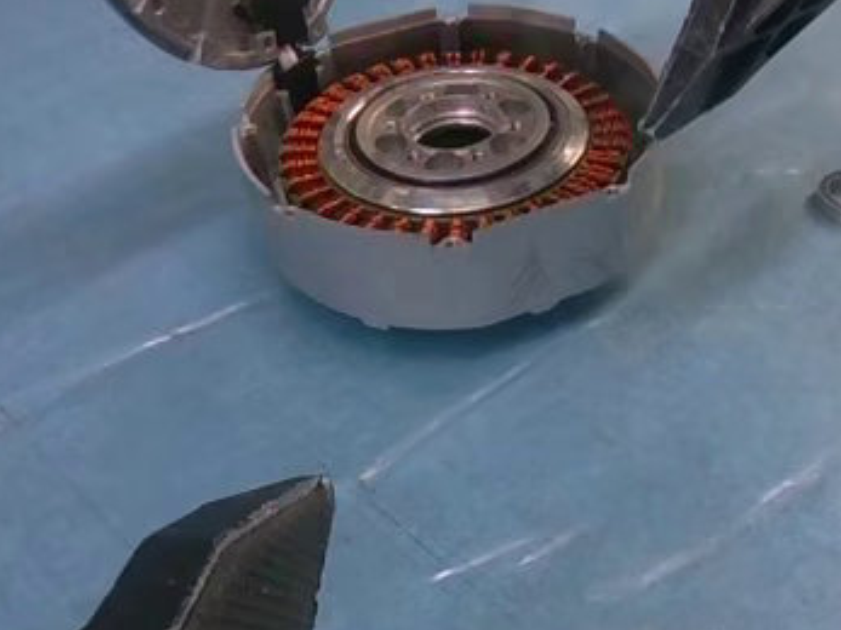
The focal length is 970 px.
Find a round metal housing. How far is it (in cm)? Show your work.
Pixel: (478, 149)
Edges: (249, 178), (651, 160)
Size in pixels = √((651 - 249)² + (178 - 160)²) = 402 px
True size ≈ 8.5 cm
Depth = focal length · true size / size in pixels = 970 · 8.5 / 402 = 20.5 cm
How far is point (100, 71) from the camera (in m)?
0.27
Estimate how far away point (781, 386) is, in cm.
18.7
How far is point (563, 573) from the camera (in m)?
0.16
